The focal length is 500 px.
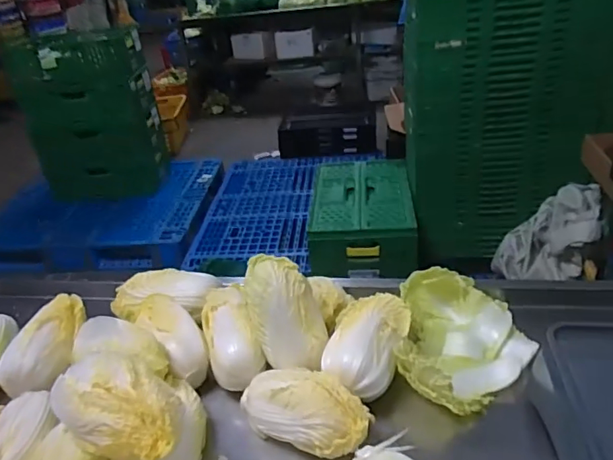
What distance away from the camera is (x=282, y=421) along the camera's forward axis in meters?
0.599

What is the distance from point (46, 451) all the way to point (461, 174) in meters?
1.693

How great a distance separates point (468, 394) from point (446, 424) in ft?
0.163

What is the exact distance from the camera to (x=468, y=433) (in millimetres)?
658

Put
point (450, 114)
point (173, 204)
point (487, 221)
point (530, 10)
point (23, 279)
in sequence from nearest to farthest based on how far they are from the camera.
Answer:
point (23, 279) < point (530, 10) < point (450, 114) < point (487, 221) < point (173, 204)

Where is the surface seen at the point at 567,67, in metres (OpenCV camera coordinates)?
(0.853, -0.533, 1.690)

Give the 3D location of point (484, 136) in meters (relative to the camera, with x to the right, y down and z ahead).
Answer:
(0.636, -0.335, 1.834)

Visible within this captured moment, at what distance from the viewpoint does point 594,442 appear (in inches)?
18.55

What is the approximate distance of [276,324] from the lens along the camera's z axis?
667mm

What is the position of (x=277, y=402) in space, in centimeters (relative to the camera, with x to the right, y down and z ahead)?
(-3.5, 21.0, 60.9)

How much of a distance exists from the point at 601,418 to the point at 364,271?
4.808 ft

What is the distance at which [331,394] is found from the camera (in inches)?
23.44

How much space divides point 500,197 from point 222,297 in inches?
58.00

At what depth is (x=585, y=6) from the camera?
1.606 m

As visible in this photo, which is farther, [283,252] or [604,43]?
[283,252]

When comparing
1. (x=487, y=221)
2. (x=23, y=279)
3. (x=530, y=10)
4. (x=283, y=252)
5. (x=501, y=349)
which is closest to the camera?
(x=501, y=349)

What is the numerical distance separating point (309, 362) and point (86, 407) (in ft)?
0.932

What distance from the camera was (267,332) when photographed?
0.667 m

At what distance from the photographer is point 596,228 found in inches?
66.14

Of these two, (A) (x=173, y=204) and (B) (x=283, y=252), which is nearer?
(B) (x=283, y=252)

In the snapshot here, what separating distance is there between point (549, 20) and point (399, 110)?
37.49 inches

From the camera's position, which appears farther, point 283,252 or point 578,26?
point 283,252

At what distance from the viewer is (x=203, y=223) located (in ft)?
8.505
